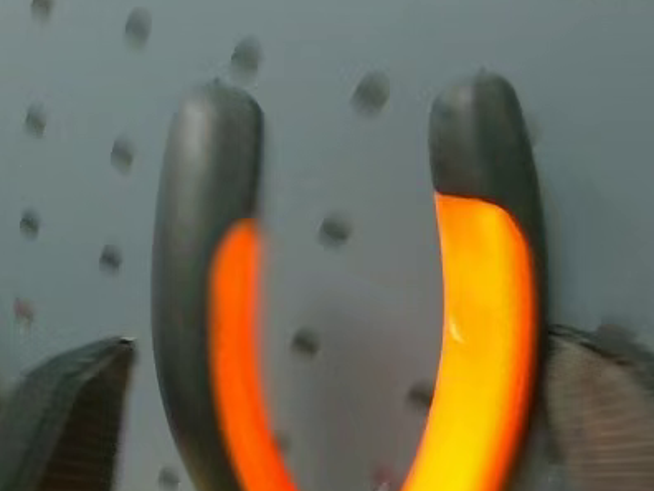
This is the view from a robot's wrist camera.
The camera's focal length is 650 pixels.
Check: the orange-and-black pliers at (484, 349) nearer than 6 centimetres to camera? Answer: no
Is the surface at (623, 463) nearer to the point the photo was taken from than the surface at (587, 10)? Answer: yes
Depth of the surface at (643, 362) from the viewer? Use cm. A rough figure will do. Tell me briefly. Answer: Roughly 8 centimetres from the viewpoint.
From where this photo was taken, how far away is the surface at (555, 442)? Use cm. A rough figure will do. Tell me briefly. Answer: 11 centimetres from the camera.
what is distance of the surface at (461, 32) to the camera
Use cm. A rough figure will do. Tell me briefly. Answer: Roughly 11 centimetres.
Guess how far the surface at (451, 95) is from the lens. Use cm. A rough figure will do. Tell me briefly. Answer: Roughly 10 centimetres from the viewpoint.
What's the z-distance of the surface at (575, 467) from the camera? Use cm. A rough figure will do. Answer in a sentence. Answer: I'd say 9 centimetres.
